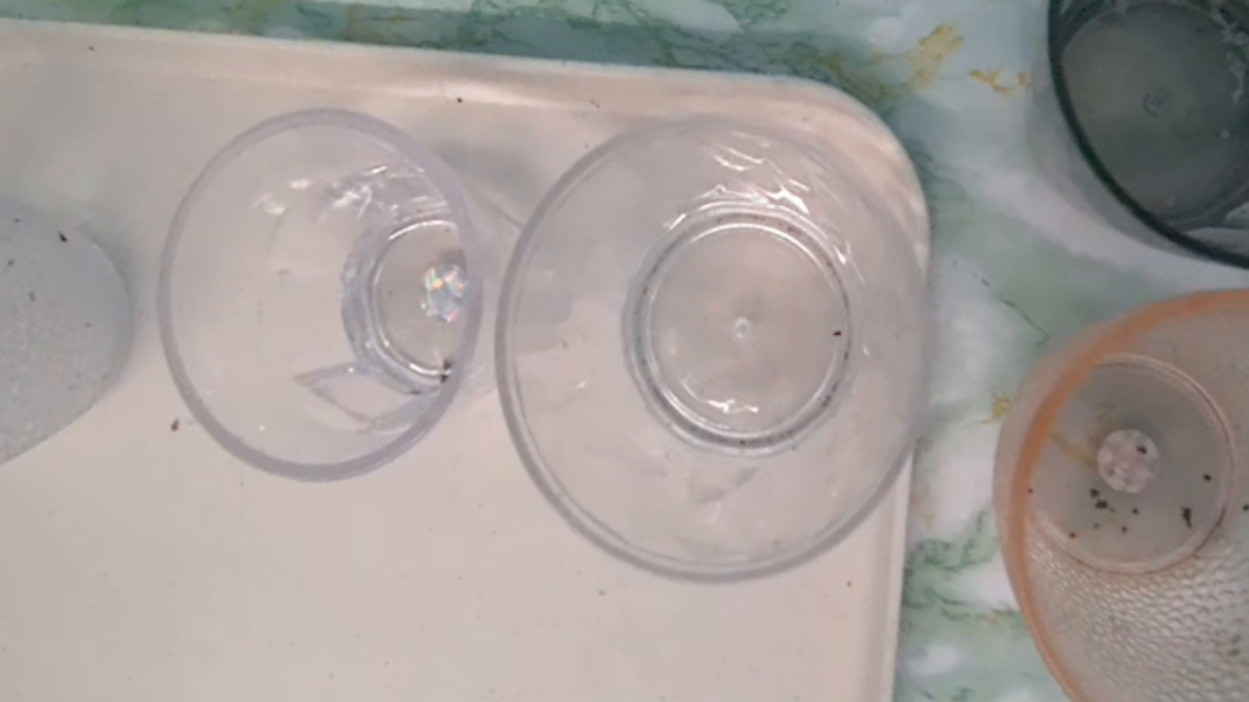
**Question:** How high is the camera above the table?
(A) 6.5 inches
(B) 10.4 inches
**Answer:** (B)

